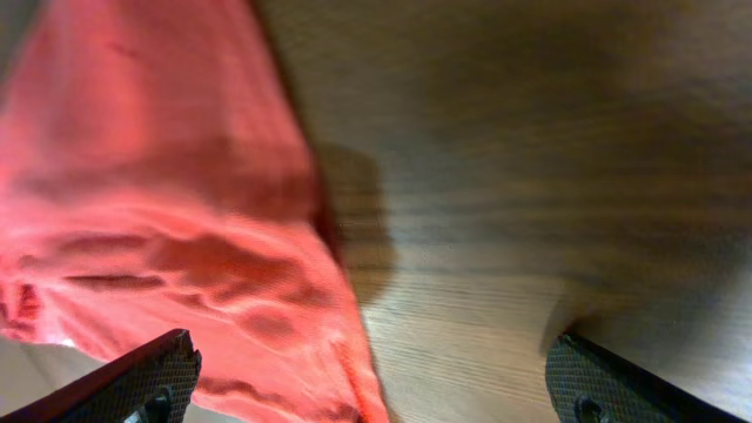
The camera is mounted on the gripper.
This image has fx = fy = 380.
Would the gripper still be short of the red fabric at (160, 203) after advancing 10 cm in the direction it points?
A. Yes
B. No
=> B.
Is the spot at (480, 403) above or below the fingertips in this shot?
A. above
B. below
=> B.
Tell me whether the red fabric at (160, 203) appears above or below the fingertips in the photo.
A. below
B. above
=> B.
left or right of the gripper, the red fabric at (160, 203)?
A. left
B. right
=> A.
